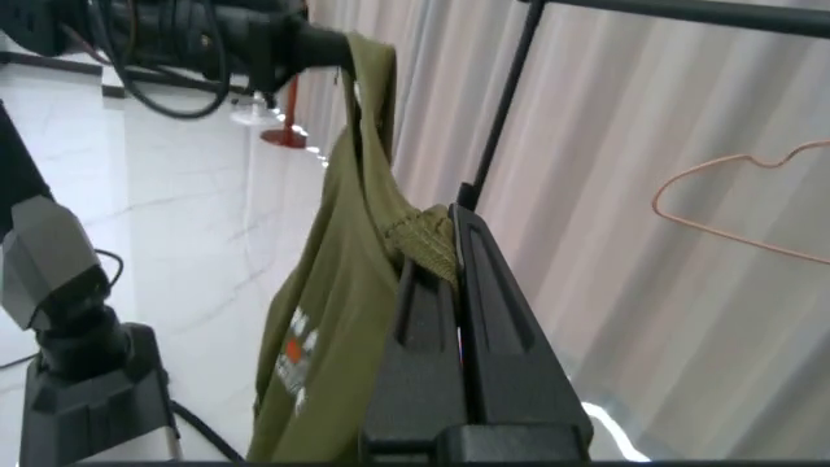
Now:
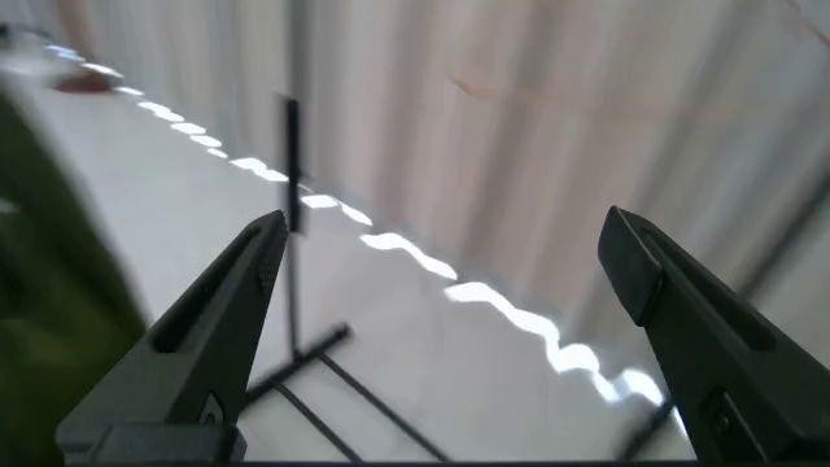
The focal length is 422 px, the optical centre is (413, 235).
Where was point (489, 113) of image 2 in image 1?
[644, 234]
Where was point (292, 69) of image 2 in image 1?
[458, 158]
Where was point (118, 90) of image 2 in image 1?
[307, 148]
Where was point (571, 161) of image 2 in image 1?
[730, 302]
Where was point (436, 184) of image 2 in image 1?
[571, 291]
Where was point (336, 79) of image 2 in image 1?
[495, 174]
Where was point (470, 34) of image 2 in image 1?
[638, 158]
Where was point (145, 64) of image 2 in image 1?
[335, 132]
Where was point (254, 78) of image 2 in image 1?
[422, 160]
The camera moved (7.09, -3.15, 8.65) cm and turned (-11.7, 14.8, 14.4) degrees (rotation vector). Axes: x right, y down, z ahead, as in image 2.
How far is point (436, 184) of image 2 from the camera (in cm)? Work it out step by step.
Match in image 1: (571, 291)
Lens distortion: small
With the camera's turn undone = (571, 291) rotated by (11.7, -14.8, -14.4) degrees = (454, 179)
Shift in x = 454 - 436 = 18 px
Pixels from centre = 454 - 413 = 41 px
Depth = (focal length * move right - pixels from centre * move ahead) / shift = (422 * 7.09 - 41 * 8.65) / 18 = (2991.98 - 354.65) / 18 = 2637.33 / 18 = 146.5 cm
